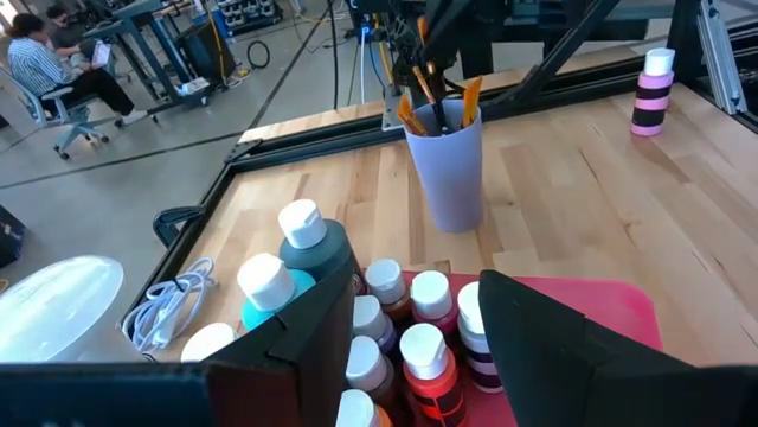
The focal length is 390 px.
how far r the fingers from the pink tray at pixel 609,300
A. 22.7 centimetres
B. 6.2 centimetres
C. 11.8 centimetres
A. 22.7 centimetres
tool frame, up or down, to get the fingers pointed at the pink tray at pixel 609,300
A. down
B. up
A. down
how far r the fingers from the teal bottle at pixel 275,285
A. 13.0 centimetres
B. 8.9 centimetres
A. 13.0 centimetres
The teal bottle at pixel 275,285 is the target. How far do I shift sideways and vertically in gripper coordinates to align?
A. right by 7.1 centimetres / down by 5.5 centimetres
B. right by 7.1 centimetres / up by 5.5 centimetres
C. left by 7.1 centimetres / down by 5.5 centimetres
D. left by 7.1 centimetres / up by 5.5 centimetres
C. left by 7.1 centimetres / down by 5.5 centimetres
